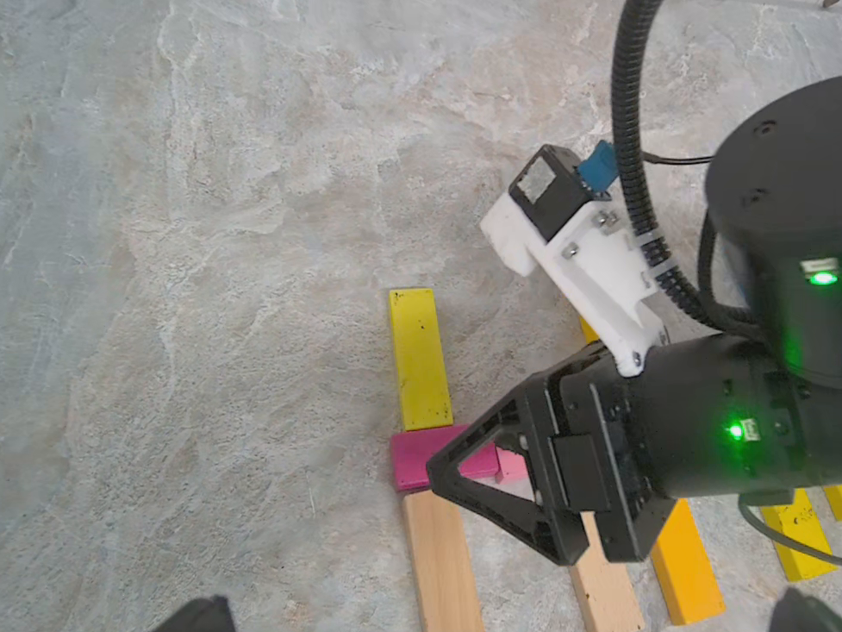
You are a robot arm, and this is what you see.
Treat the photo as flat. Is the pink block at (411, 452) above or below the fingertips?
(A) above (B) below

A

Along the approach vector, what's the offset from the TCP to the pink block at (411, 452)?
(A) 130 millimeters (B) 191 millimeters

B

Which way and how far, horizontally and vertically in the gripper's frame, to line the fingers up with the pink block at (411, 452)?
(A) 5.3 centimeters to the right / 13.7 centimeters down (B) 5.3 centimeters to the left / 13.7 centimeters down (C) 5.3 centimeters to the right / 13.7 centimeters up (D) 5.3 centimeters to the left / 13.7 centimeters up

B

